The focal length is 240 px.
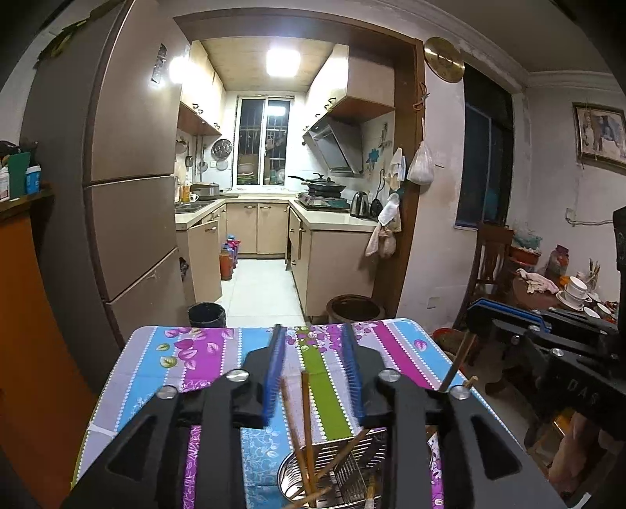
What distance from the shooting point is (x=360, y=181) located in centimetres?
205.7

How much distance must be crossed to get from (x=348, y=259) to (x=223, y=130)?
252.6cm

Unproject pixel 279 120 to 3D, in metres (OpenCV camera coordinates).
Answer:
(-0.464, -2.065, 2.937)

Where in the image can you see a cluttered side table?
[536, 299]

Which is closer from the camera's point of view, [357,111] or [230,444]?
[230,444]

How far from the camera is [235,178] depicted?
3067 mm

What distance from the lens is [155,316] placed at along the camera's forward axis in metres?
0.792

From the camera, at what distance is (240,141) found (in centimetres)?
292.9

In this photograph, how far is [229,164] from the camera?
291.7 cm

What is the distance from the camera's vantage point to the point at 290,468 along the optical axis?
16.7 cm

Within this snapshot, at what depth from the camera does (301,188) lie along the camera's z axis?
10.554 ft

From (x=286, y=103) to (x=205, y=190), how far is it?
5.645ft

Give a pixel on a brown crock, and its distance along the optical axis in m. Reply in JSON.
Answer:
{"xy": [354, 309], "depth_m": 1.670}

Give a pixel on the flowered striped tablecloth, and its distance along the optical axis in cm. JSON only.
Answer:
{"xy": [188, 352], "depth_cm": 45.4}

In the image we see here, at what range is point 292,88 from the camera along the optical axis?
100.41 inches

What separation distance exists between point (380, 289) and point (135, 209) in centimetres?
156.7

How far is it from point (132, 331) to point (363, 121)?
2.207 m

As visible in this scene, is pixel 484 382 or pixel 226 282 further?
pixel 226 282

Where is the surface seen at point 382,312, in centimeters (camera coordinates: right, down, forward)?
(45.1, 29.0, 147.3)

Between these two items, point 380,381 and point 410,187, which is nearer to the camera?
point 380,381

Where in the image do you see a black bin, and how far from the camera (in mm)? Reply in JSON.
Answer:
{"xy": [206, 315], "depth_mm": 1471}

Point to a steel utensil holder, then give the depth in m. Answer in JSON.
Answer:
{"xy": [288, 468], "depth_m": 0.165}
